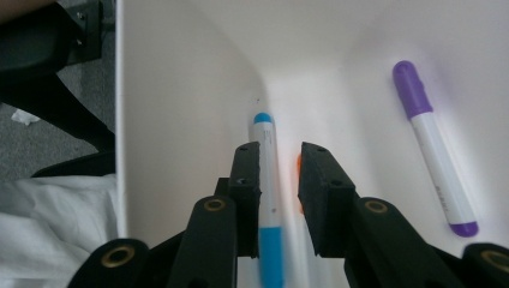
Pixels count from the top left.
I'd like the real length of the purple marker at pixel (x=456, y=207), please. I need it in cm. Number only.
13.1
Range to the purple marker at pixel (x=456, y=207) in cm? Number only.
17.3
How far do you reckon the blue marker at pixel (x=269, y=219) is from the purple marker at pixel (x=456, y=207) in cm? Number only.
12.6
